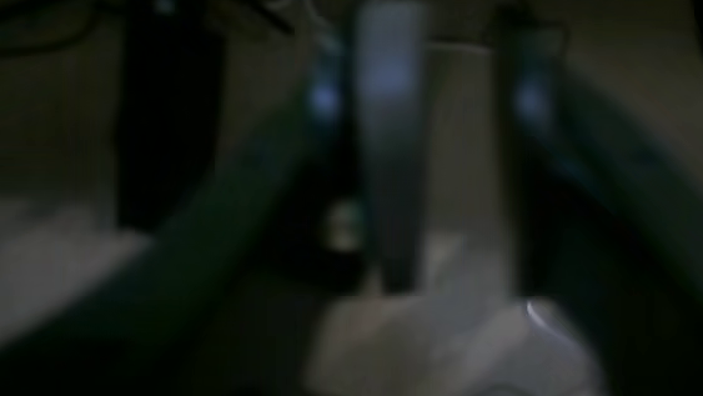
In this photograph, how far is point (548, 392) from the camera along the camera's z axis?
1.106m

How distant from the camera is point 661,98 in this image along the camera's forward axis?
0.862 m

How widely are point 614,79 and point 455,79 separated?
21.3 centimetres

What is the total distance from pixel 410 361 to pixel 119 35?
62.3cm

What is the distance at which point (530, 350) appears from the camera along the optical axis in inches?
42.28

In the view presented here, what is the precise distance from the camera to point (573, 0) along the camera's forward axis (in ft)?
2.664

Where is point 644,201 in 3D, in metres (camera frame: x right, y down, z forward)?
(0.032, 0.001, 0.071)

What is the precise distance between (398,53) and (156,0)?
78.7 centimetres

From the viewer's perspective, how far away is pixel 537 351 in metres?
1.074

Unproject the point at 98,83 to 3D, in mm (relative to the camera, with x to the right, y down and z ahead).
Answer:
(-323, -153, 936)

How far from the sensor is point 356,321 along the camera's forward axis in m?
1.055

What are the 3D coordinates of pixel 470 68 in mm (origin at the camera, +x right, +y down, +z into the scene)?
(159, -173, 886)

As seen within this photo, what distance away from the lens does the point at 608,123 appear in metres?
0.084

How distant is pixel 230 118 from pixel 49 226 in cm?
31.4

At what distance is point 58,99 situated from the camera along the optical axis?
0.948 metres

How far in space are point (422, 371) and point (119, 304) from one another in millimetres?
1061

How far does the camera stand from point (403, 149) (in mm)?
91

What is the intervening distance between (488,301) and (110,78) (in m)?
0.613
